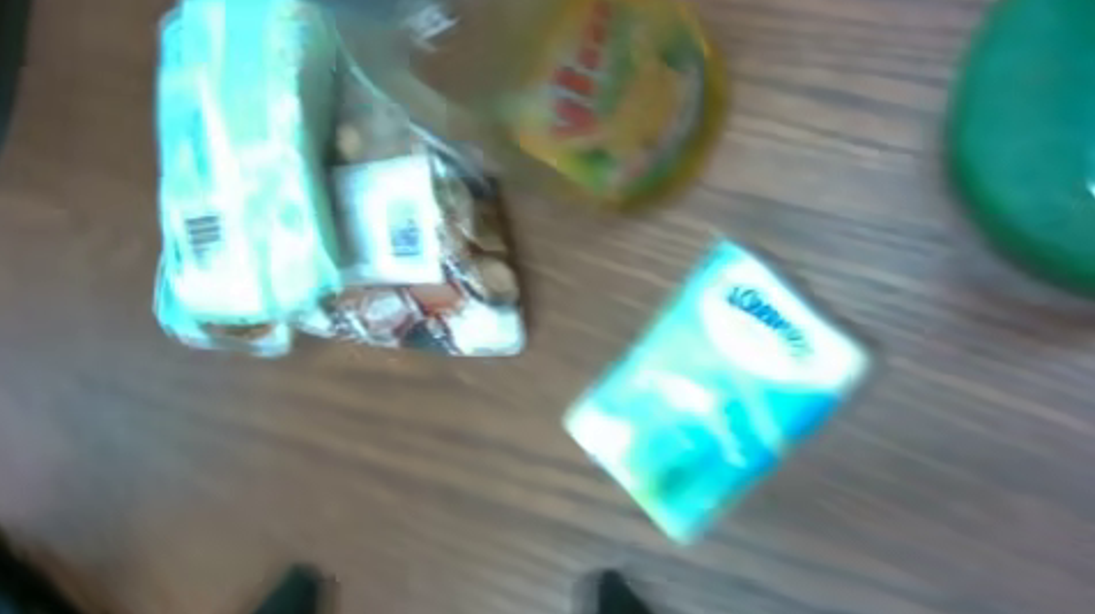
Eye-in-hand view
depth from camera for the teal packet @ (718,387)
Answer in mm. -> About 205 mm from the camera.
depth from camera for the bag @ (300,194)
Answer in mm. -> About 249 mm from the camera.
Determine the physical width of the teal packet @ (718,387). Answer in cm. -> About 5 cm, judging by the image.
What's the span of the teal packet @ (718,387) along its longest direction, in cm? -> Approximately 7 cm.
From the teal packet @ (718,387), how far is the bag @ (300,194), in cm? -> Approximately 15 cm.
